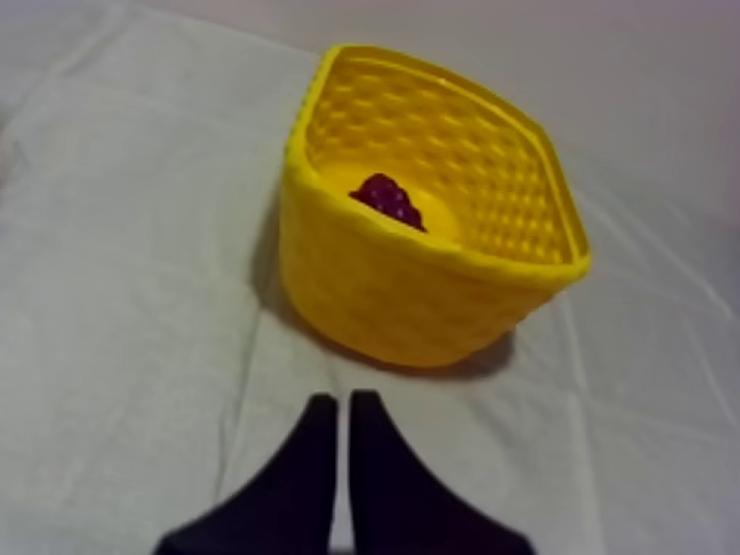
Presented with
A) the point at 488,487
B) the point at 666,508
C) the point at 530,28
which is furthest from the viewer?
the point at 530,28

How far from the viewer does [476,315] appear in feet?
0.981

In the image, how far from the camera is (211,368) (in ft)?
0.993

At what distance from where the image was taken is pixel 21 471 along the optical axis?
0.222 meters

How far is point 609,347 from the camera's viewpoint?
0.435m

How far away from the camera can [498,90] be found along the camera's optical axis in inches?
25.09

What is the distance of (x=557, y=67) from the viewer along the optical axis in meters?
0.611

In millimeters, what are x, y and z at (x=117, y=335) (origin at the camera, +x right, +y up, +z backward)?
(-139, -32, -294)

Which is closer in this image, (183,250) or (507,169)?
(183,250)

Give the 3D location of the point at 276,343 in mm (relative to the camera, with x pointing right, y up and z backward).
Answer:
(-54, -38, -329)

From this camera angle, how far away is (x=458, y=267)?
0.884 feet

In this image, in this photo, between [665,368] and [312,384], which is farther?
[665,368]

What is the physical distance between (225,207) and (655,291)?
1.342 feet

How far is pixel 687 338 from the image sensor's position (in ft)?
1.598

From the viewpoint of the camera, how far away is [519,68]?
61.6 cm

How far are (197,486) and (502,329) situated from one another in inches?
7.31

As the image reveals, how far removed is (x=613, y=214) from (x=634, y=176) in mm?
141

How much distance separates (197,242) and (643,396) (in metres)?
0.351

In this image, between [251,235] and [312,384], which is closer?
[312,384]

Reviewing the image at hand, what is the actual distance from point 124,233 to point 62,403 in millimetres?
129

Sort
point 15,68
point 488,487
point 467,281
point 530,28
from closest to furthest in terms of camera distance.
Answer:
point 467,281
point 488,487
point 15,68
point 530,28

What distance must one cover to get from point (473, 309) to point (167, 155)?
0.852ft

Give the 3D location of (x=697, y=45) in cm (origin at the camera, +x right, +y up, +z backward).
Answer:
(39.7, 28.2, -57.2)
